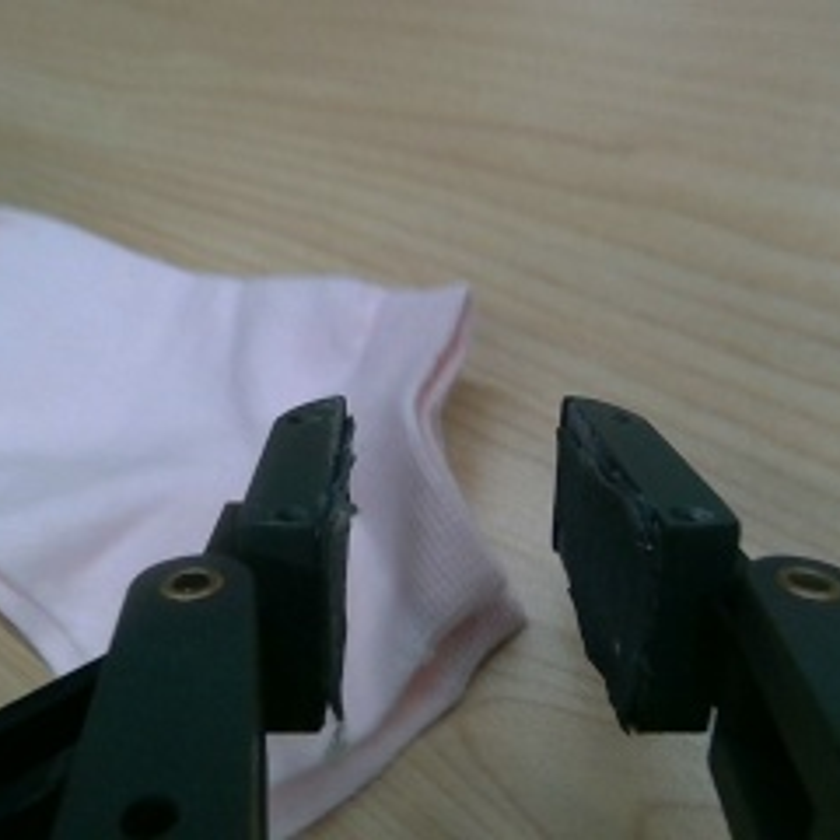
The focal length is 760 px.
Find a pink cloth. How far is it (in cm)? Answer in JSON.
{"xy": [43, 383], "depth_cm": 17.6}
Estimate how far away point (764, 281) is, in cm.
15.1
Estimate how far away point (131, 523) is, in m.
0.15
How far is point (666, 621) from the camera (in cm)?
7.2
